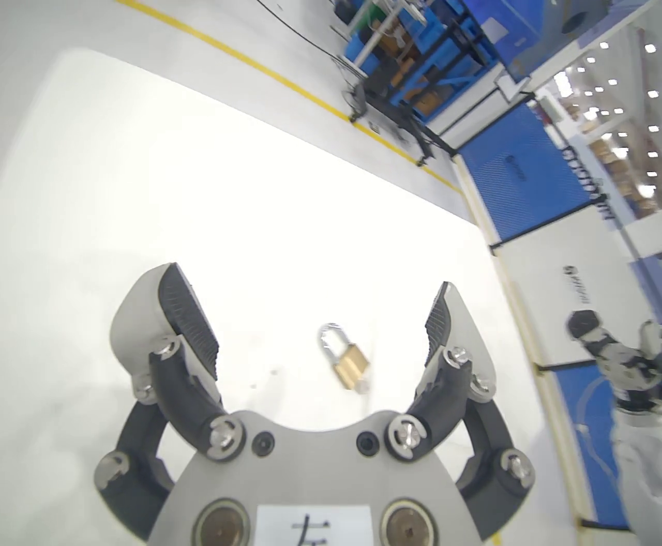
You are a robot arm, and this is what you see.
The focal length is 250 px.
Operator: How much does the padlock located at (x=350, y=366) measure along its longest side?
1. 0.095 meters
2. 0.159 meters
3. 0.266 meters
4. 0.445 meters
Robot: 1
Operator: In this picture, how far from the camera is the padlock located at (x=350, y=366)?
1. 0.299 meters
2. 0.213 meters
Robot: 1
